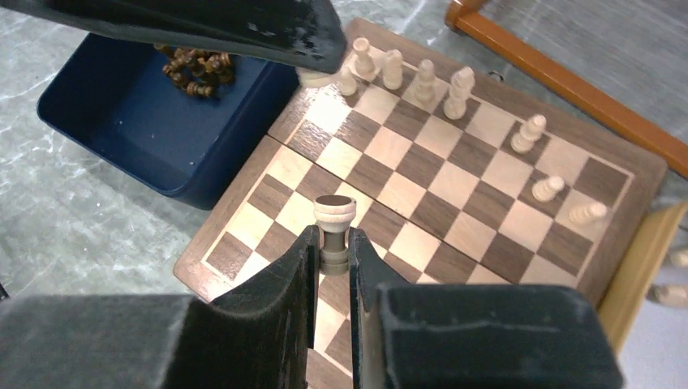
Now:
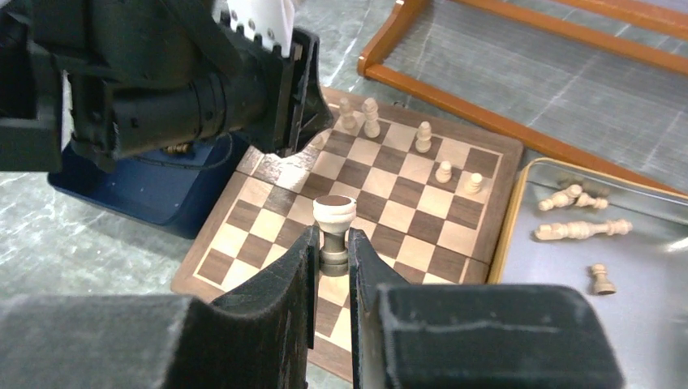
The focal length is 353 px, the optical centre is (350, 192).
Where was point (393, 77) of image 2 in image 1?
[492, 34]
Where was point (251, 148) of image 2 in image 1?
[291, 106]
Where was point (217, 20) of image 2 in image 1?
out of view
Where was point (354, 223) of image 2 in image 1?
[412, 235]
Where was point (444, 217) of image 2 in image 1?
[534, 250]
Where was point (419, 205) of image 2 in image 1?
[503, 226]
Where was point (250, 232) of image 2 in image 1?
[276, 220]
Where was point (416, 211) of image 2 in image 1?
[497, 233]
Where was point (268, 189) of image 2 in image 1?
[305, 166]
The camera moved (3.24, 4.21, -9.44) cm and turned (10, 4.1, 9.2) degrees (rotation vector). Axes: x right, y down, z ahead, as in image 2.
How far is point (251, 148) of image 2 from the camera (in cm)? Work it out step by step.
Same point in image 1: (291, 106)
Lens distortion: small
Corrected for the turn = (291, 106) rotated by (-10, -4.1, -9.2) degrees = (258, 181)
Disparity in y = 181 - 148 = 33 px
Pixels from centre = 181 - 192 = -11 px
Depth = (focal length × move down - pixels from centre × move ahead) / disparity = (353 × 4.21 - (-11) × (-9.44)) / 33 = (1486.13 - 103.84) / 33 = 1382.29 / 33 = 41.9 cm
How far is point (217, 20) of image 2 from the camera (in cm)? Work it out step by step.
Same point in image 1: out of view, so can't triangulate
Estimated depth ≈ 25.8 cm
